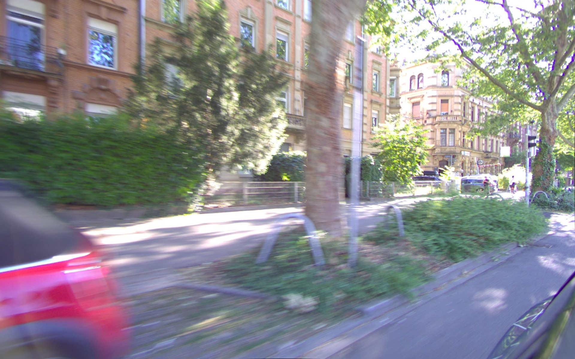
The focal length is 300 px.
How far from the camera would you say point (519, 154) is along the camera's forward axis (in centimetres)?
4826

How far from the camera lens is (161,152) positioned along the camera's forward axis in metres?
8.70

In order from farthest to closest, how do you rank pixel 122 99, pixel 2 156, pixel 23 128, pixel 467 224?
pixel 122 99 > pixel 23 128 > pixel 2 156 > pixel 467 224

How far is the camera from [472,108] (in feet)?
132

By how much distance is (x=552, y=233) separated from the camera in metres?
8.06

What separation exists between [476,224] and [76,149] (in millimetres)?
9280

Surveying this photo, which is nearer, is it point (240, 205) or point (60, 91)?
point (240, 205)

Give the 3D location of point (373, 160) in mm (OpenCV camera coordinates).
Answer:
(5037, -826, 16615)

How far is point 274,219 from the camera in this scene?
348 inches

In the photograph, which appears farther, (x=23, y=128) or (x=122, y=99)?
(x=122, y=99)

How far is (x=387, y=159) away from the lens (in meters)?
18.8

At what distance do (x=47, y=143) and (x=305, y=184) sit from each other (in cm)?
642

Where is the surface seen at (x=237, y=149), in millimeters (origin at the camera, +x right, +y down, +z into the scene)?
(-1607, -882, 10332)

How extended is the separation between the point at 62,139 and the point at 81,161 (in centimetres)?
64

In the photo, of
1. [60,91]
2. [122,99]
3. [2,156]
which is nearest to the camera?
[2,156]

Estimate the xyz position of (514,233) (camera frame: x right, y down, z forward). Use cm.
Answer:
(479, 116, 618)

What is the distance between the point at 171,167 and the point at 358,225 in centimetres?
562

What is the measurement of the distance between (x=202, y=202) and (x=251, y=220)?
3.38m

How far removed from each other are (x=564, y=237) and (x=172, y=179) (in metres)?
10.7

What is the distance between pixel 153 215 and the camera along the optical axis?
8.70 meters

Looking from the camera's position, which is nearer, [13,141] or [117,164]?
[13,141]

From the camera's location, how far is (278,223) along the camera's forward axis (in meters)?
8.24

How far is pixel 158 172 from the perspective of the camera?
881cm
